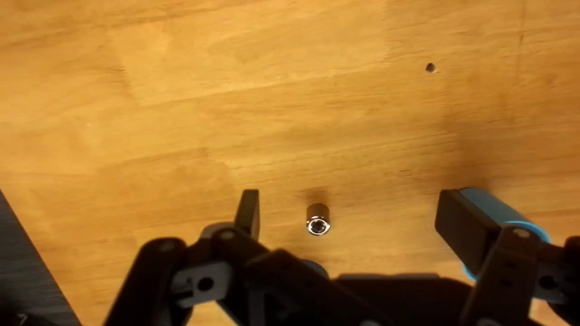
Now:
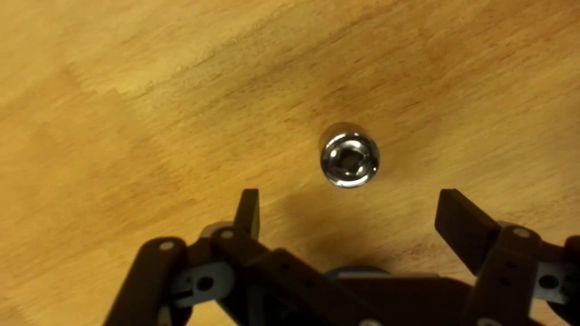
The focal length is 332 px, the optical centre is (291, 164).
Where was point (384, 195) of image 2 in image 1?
[328, 235]
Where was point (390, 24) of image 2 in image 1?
[350, 174]
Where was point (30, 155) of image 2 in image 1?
[171, 176]
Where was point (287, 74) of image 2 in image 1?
[303, 179]
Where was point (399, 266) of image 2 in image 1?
[326, 264]
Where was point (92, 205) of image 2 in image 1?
[193, 204]
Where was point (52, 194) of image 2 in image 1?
[175, 194]
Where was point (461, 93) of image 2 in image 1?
[371, 207]
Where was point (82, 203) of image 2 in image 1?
[189, 202]
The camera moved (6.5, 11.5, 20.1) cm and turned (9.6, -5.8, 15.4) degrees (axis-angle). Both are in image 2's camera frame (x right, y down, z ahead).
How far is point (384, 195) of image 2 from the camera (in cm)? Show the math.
Match in image 1: (328, 235)
Lens distortion: small
Without the rotation = (328, 235) rotated by (-9.6, 5.8, -15.4) degrees = (392, 279)
Parallax in y = 279 - 195 = 84 px
Pixels from centre = 279 - 164 = 115 px
Depth = (focal length * move down - pixels from centre * move ahead) / parallax = (332 * 11.5 - 115 * 20.1) / 84 = (3818 - 2311.5) / 84 = 1506.5 / 84 = 17.9 cm
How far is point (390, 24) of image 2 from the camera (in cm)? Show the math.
Match in image 1: (350, 174)
Lens distortion: small
Without the rotation = (350, 174) rotated by (-9.6, 5.8, -15.4) degrees = (394, 209)
Parallax in y = 209 - 24 = 185 px
Pixels from centre = 209 - 164 = 45 px
Depth = (focal length * move down - pixels from centre * move ahead) / parallax = (332 * 11.5 - 45 * 20.1) / 185 = (3818 - 904.5) / 185 = 2913.5 / 185 = 15.7 cm
